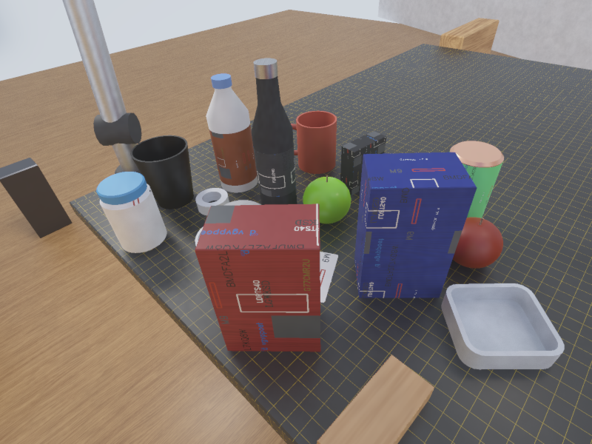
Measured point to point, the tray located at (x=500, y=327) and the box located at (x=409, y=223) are 17.0 centimetres apart.
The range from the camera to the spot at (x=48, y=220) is 166.6 centimetres.
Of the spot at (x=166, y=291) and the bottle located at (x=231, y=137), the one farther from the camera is the bottle located at (x=231, y=137).
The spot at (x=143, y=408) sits 105.7 centimetres from the camera.
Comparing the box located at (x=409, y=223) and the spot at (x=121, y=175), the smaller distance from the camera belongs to the box located at (x=409, y=223).
